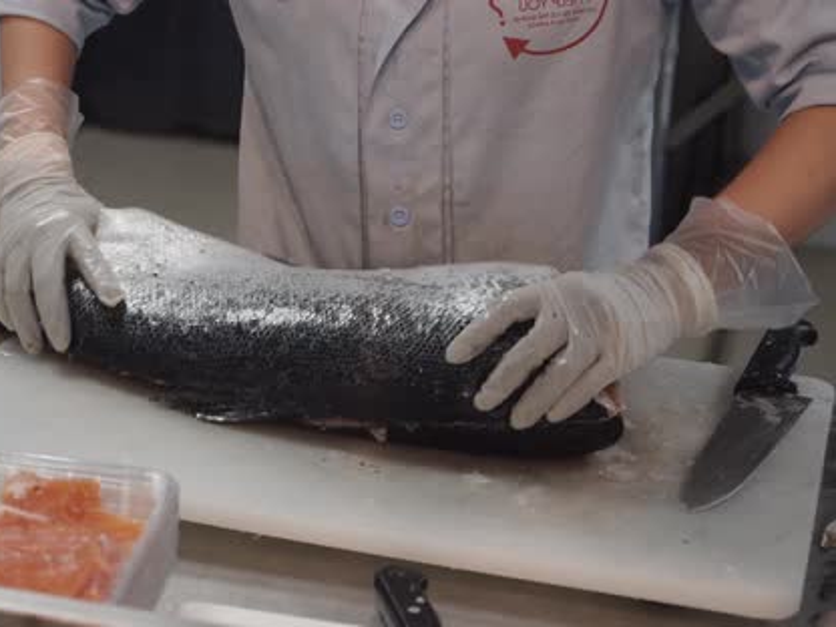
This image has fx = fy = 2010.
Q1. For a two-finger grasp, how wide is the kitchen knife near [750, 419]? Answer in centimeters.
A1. 5.1 centimeters.

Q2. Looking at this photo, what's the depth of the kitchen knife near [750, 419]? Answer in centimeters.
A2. 174.5 centimeters.

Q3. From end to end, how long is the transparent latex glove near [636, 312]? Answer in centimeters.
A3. 29.6 centimeters.

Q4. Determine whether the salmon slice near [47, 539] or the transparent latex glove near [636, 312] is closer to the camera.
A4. The salmon slice.

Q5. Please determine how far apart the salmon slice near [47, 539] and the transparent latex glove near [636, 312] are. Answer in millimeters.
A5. 594 millimeters.

